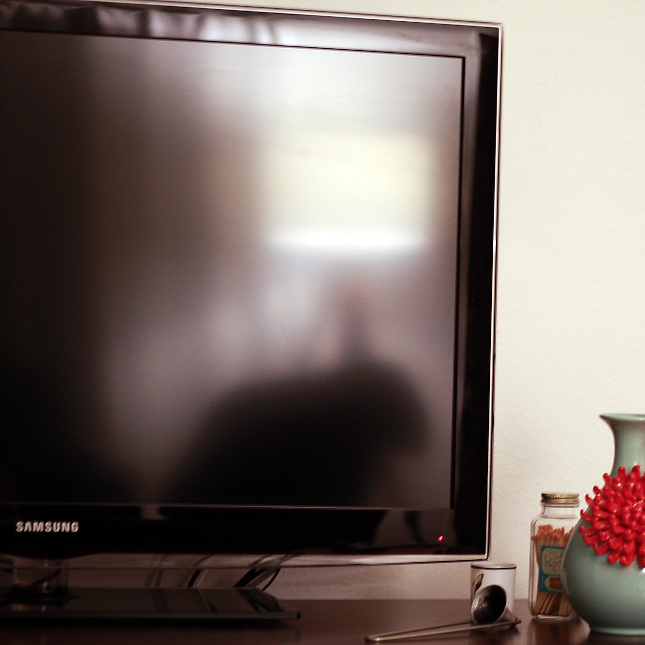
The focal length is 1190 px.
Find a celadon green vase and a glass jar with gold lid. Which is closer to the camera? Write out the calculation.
Celadon green vase: at (631, 582), depth ≈ 116.8 cm
Glass jar with gold lid: at (550, 555), depth ≈ 129.6 cm
Comparison: 116.8 < 129.6
Closer to the camera: celadon green vase
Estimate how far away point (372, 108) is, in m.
1.353
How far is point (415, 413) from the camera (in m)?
1.327
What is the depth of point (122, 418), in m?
1.295
